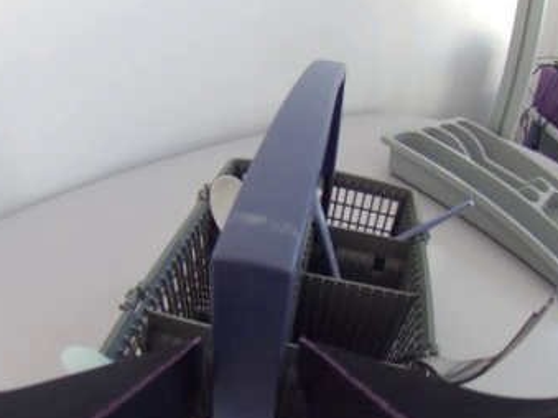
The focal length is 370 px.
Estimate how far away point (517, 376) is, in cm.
26.9
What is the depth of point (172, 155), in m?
0.565
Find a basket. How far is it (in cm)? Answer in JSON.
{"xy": [362, 315], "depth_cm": 21.2}
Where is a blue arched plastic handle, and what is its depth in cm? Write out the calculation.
Location: (260, 242)
Opposite edges: (218, 242), (299, 264)
Span in pixels = √((299 − 218)² + (264 − 242)²) = 84 px
Physical span ≈ 1.6 cm
Distance = focal length × physical span / span in pixels = 370 × 1.6 / 84 = 7.0 cm
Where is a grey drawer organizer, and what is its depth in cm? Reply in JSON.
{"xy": [455, 160], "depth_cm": 48.7}
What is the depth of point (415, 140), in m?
0.527
